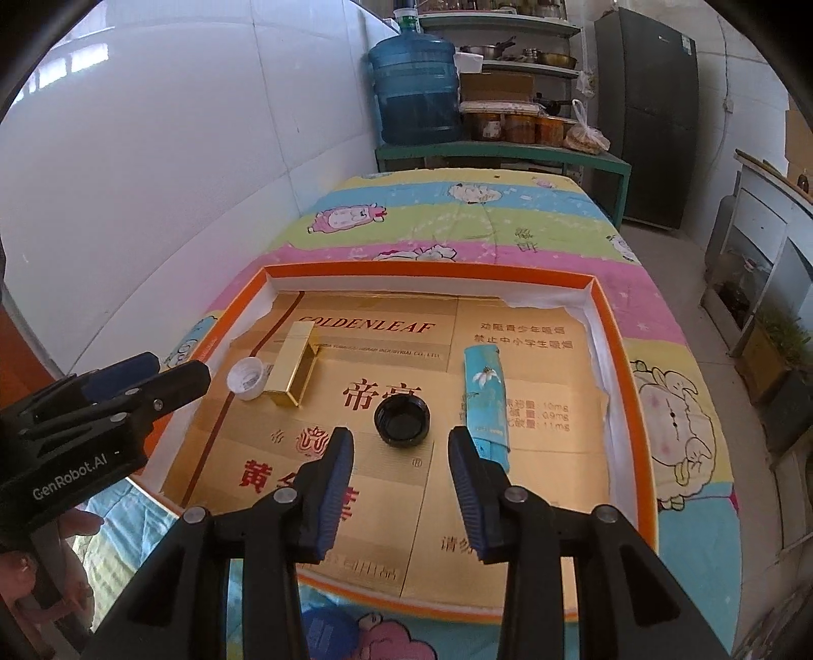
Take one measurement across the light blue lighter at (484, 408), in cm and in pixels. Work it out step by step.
True size ≈ 2.3 cm
Endpoints: (466, 410), (506, 407)
Size in the image = √((506 - 466)² + (410 - 407)²) = 40 px
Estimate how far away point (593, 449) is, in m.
0.150
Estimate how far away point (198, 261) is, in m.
0.295
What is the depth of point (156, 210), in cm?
22.0
